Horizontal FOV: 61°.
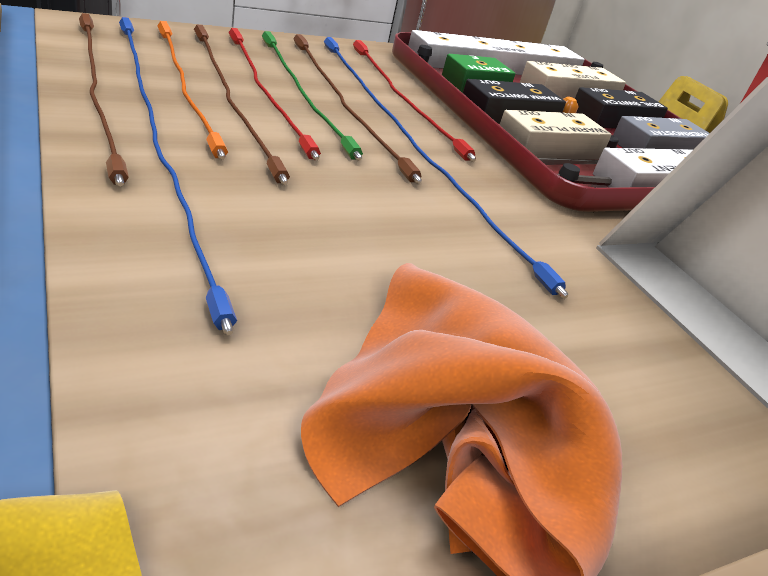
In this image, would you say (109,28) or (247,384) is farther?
(109,28)

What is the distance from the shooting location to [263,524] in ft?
0.88

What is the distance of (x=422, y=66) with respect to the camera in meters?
0.75

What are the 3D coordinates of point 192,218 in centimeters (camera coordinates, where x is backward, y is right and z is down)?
(-43.2, -12.8, -4.6)

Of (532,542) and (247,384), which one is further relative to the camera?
(247,384)

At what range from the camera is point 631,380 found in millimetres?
400

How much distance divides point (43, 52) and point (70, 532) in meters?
0.52

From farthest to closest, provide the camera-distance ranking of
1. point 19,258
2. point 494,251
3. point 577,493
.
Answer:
point 494,251, point 19,258, point 577,493

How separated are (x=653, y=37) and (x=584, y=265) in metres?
2.46

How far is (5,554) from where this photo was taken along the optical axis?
0.753 ft

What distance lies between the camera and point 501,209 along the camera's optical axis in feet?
1.80

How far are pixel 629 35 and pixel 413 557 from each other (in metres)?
2.85

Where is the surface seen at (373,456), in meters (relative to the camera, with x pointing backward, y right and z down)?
(-0.306, -0.005, 0.080)

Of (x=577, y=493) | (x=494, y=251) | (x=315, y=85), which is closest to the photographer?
(x=577, y=493)

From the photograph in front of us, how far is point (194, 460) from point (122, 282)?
13.3 cm

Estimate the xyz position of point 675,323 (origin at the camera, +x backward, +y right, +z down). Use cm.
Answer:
(-46.3, 20.9, 2.5)

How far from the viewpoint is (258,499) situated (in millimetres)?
278

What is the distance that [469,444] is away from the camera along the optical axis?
0.28 metres

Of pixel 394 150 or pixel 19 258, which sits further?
pixel 394 150

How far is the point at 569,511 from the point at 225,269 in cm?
24.4

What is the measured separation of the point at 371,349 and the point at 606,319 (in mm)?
182

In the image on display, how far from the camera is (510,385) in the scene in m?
0.28

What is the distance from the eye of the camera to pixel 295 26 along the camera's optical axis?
1.87m
